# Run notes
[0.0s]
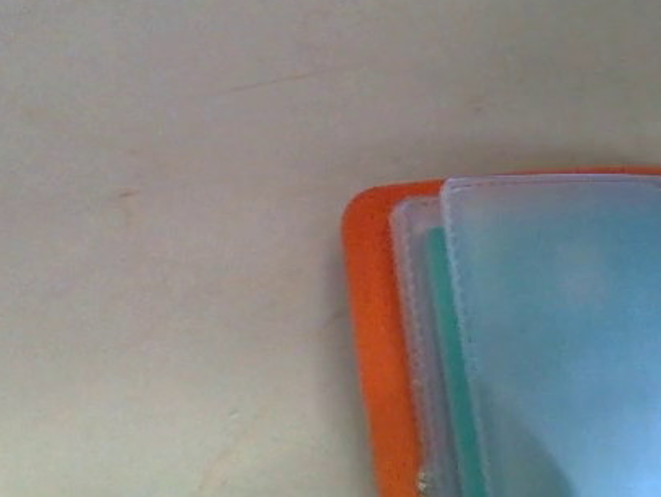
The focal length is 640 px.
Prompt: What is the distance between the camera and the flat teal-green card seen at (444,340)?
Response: 10 centimeters

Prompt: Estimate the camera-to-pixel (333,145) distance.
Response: 13 centimeters

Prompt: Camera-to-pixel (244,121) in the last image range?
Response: 13 centimeters

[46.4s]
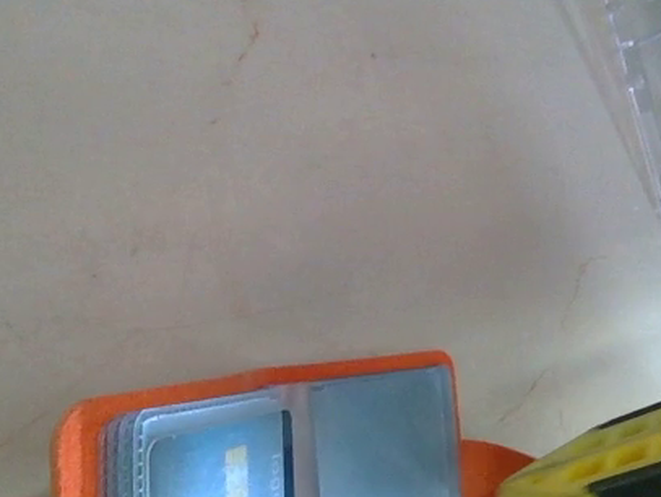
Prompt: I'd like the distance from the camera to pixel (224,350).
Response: 16 centimeters

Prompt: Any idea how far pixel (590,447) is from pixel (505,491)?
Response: 3 centimeters

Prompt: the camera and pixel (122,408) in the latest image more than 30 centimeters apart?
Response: no

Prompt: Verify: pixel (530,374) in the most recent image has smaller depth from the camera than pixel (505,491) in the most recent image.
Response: no

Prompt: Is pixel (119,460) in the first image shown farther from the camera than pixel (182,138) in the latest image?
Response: no

